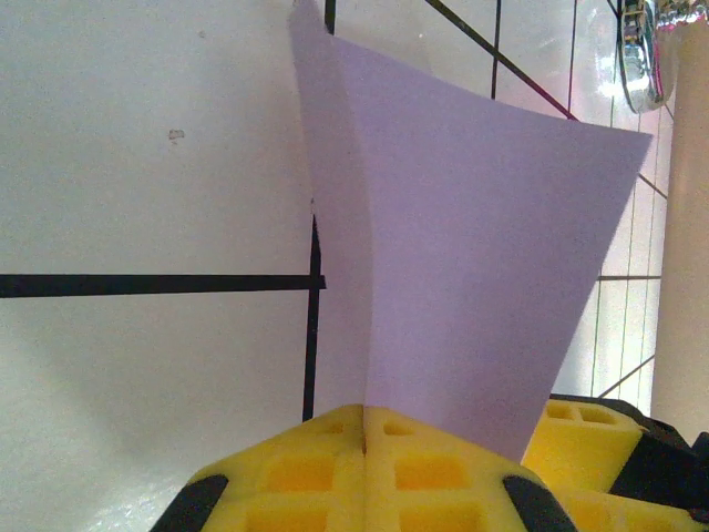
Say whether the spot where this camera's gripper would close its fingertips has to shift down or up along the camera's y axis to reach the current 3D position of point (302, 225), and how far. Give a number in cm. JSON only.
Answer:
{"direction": "up", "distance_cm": 4.6}

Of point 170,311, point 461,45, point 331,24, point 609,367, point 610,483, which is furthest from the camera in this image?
point 609,367

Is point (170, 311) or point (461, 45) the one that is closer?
point (170, 311)

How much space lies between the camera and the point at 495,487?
0.201 ft

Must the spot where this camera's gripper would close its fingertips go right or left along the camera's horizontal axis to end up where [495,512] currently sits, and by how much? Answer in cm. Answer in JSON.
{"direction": "right", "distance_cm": 1.7}

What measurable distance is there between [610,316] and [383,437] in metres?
0.369

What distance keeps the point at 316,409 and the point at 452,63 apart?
0.135 meters

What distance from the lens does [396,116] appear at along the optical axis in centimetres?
13.2

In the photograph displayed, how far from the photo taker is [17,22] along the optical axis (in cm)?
7.2

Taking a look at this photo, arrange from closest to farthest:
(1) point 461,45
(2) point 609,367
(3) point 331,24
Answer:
(3) point 331,24, (1) point 461,45, (2) point 609,367

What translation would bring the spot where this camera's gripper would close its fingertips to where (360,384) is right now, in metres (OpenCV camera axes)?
(0.001, 0.003, 0.046)

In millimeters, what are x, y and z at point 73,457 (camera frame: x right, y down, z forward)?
(-52, 35, 82)

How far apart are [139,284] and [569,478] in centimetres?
14.5

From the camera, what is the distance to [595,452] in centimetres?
14.2

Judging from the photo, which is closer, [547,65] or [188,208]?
[188,208]

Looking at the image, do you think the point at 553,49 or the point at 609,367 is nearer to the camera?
the point at 553,49

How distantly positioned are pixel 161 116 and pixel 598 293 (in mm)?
345

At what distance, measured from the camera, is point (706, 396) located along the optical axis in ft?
1.856

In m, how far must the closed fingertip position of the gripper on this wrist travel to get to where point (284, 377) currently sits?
0.031

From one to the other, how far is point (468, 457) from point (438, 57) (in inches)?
5.53

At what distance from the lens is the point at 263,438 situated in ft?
0.373

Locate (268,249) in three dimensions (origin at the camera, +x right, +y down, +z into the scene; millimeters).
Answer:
(-21, -5, 111)

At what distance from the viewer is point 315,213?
0.397ft

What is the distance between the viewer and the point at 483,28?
0.599 feet

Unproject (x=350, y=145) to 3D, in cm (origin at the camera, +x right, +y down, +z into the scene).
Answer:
(-0.1, -3.5, 12.3)

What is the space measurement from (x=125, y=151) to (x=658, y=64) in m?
0.415

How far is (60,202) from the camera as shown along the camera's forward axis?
3.05 inches
